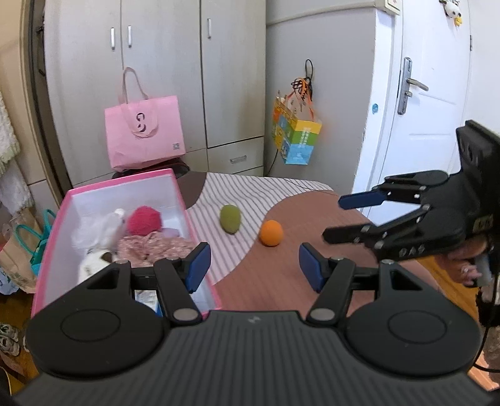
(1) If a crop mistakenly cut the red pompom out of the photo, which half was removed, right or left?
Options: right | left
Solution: left
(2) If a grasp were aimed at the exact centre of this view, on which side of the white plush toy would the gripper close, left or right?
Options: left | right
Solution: right
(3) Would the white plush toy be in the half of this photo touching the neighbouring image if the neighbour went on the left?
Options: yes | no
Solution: yes
